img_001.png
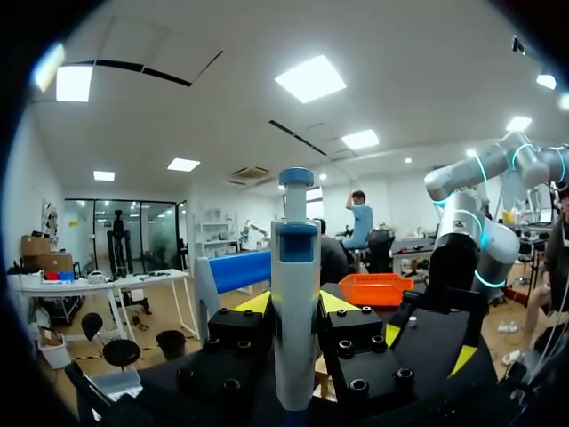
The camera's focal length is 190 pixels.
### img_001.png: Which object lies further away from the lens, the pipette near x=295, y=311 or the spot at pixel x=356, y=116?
The spot at pixel x=356, y=116

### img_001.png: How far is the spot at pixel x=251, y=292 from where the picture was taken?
3.15 metres

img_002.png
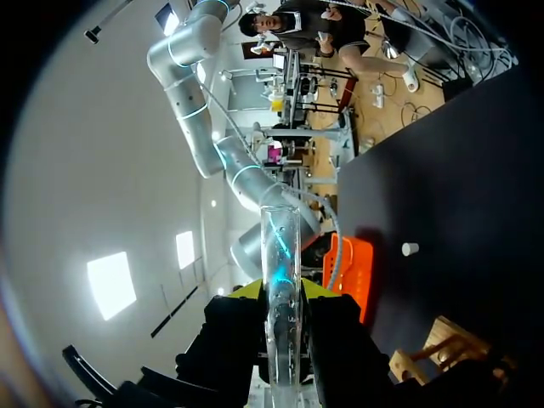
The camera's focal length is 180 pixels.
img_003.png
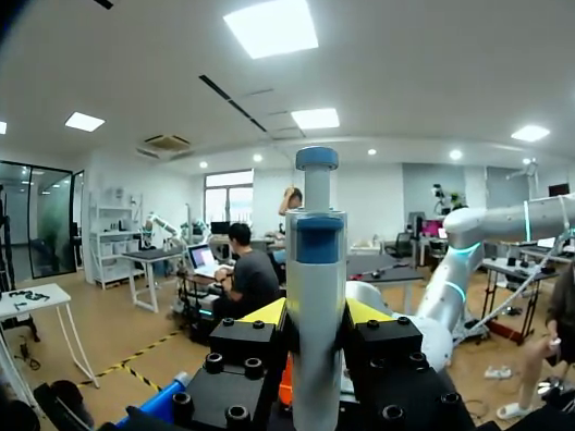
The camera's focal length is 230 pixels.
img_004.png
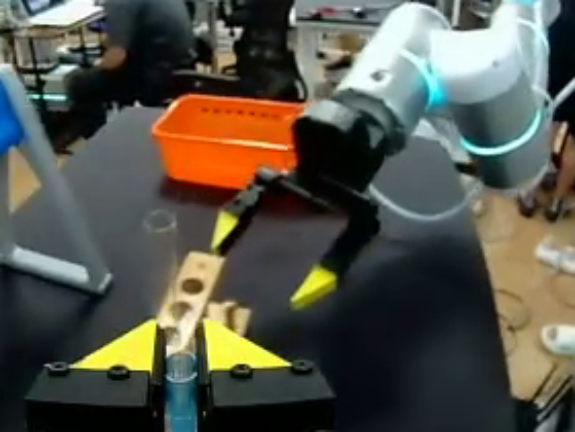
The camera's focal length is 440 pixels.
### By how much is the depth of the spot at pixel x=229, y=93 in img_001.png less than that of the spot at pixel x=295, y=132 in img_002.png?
0.52 metres

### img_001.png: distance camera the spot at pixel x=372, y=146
3.42 metres

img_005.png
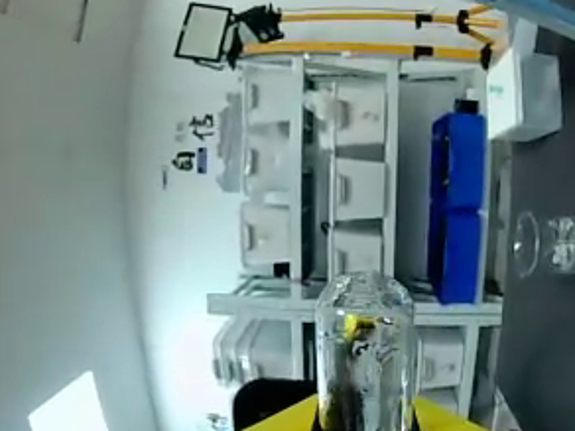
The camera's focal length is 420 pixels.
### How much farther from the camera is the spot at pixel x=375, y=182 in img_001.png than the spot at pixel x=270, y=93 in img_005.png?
3.25 metres

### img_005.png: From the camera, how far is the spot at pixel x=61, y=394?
1.89 metres

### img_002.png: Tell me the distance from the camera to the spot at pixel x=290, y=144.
4.03 metres

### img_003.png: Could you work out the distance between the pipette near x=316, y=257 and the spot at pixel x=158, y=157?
5.13 metres

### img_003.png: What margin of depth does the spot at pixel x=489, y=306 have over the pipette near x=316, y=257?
1.94 metres

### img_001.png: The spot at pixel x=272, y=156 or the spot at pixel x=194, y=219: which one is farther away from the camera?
The spot at pixel x=194, y=219

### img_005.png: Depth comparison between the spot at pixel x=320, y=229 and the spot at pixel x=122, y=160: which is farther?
The spot at pixel x=122, y=160

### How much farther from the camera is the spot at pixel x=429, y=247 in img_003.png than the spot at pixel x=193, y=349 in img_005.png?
1.18 metres

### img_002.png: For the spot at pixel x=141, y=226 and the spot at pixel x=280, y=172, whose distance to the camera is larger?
The spot at pixel x=280, y=172

